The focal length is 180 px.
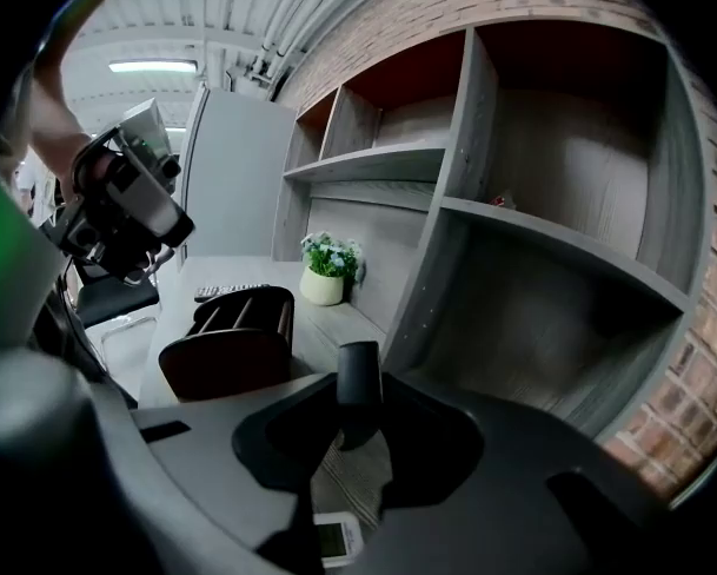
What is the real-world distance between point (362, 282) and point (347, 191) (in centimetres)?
25.4

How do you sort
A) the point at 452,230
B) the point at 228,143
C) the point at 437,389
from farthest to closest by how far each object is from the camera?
the point at 228,143 → the point at 452,230 → the point at 437,389

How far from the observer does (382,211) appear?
15.38 inches

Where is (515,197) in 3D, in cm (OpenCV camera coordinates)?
(22.7, -13.1, 19.3)

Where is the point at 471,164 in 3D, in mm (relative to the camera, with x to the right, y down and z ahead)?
(135, -148, 168)

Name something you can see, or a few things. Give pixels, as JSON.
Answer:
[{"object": "small white handset", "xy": [338, 540]}]

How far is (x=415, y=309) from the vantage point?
0.219 m

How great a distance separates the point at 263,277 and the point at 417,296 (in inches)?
19.17

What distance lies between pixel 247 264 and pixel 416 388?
67.8 centimetres

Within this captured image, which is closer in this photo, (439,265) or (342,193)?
(439,265)

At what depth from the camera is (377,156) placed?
0.228 m

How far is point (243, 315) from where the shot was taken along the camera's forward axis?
17.9 cm

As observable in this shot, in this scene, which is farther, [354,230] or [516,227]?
[354,230]

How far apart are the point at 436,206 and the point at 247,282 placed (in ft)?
1.669

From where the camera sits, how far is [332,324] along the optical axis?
0.393 m

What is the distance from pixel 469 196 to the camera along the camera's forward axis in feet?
0.636

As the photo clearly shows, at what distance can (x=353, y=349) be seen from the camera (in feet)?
0.317

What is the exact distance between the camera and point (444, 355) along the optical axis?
298 millimetres
